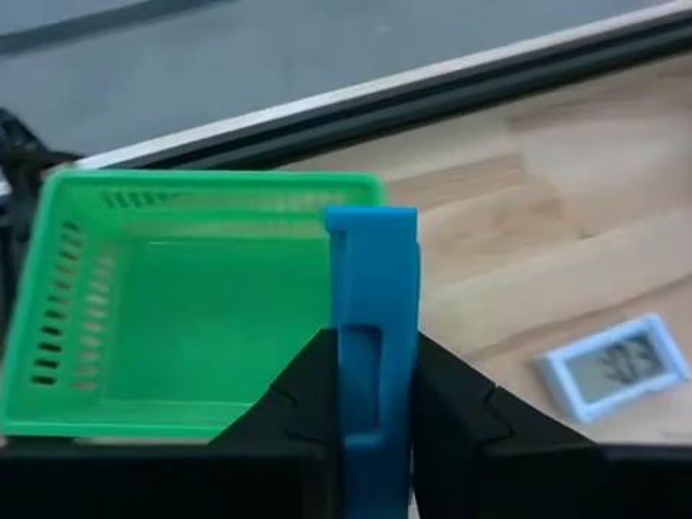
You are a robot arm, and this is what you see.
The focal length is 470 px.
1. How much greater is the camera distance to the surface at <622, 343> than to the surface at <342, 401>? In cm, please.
15
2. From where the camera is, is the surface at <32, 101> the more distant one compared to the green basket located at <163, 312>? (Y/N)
Y
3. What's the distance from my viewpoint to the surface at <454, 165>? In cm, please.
28
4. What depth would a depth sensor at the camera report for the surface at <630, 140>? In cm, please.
29
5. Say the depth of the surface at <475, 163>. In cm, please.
28
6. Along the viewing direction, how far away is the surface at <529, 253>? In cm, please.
26
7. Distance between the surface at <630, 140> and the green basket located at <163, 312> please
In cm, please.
29
